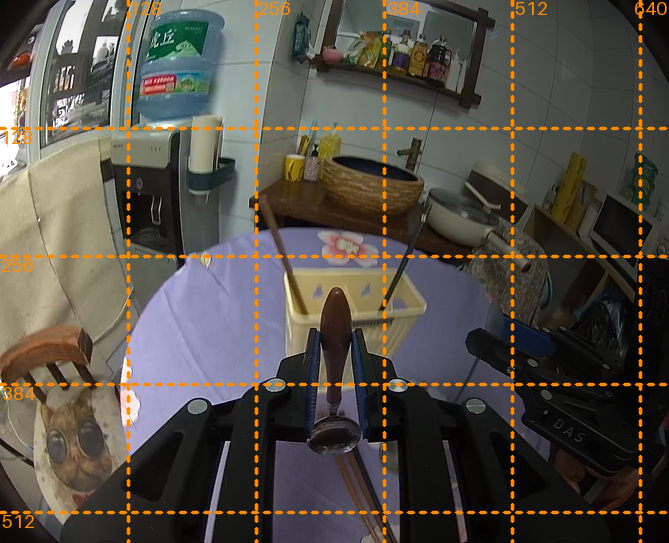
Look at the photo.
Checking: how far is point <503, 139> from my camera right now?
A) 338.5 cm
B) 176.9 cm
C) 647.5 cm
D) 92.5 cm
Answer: D) 92.5 cm
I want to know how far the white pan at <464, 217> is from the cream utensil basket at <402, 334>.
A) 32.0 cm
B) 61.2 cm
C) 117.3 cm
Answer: B) 61.2 cm
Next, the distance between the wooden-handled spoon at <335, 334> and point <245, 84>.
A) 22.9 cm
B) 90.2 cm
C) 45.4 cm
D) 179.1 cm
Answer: B) 90.2 cm
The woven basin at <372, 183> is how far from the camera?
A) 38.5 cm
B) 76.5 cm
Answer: B) 76.5 cm
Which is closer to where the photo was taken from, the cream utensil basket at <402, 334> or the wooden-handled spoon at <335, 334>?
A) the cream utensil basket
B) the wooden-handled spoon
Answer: B) the wooden-handled spoon
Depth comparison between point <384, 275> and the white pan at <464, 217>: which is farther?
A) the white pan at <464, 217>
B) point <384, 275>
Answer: A) the white pan at <464, 217>
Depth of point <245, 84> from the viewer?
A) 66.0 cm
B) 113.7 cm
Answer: A) 66.0 cm
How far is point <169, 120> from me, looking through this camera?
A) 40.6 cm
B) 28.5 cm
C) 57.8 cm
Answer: C) 57.8 cm
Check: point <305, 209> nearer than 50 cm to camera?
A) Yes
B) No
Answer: B) No
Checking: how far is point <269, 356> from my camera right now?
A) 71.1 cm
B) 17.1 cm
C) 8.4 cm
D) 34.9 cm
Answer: D) 34.9 cm
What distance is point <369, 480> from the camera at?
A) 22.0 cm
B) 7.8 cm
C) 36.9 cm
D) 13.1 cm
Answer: A) 22.0 cm
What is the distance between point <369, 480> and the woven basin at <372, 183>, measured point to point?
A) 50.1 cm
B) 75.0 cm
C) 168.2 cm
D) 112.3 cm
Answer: B) 75.0 cm
